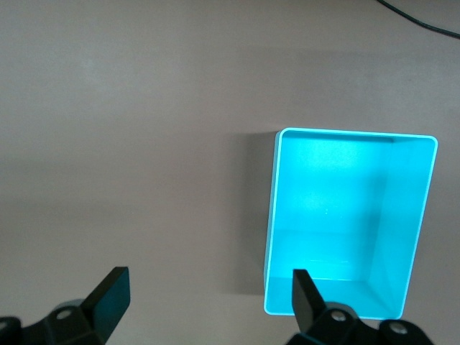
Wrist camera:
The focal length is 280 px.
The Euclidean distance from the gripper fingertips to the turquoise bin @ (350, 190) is 41.5 cm.
